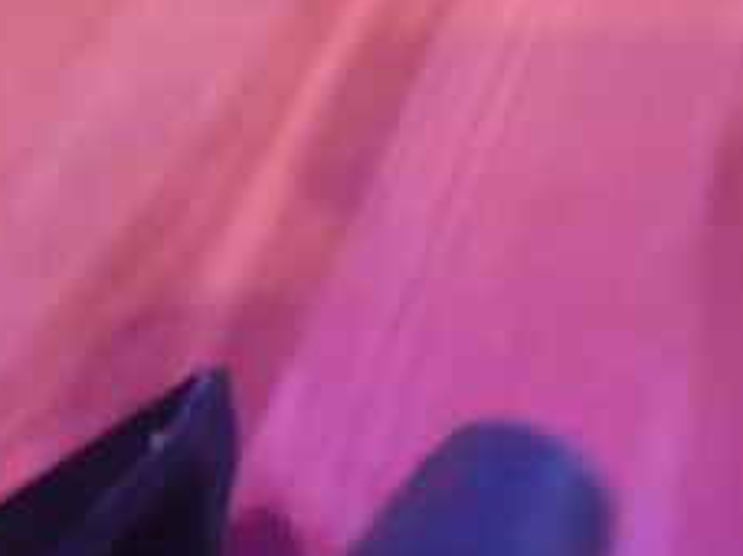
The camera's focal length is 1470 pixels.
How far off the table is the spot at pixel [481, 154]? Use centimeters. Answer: Its height is 0.0 cm.
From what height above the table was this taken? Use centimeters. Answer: The camera is at 15.9 cm.
